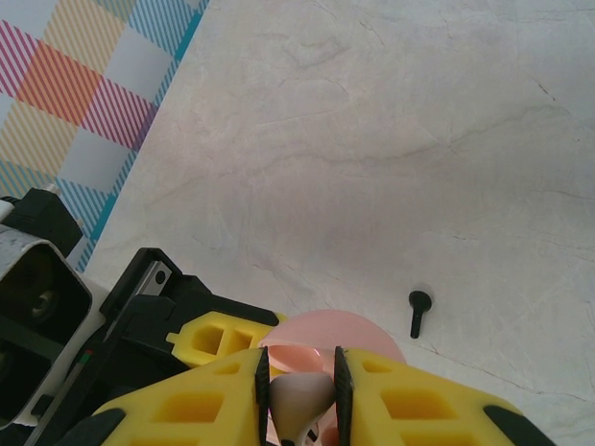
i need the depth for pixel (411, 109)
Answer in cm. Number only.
31.6
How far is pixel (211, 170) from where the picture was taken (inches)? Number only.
18.4
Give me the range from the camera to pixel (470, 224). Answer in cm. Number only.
26.2
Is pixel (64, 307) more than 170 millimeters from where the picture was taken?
no
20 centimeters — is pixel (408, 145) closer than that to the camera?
no
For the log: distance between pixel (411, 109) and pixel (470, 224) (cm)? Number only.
11.3
